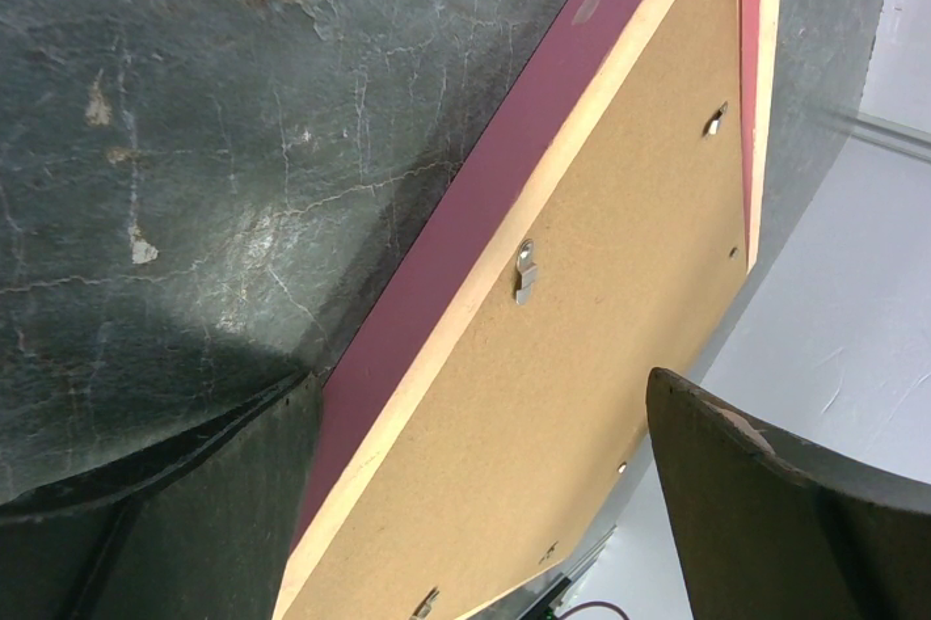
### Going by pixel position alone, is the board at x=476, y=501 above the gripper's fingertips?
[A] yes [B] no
[B] no

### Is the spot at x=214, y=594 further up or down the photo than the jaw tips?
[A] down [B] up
[A] down

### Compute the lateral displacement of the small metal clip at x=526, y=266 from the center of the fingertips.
1.5 cm right

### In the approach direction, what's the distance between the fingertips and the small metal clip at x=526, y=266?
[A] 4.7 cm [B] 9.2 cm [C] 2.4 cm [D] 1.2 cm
[A] 4.7 cm

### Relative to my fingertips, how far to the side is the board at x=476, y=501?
0.3 cm left

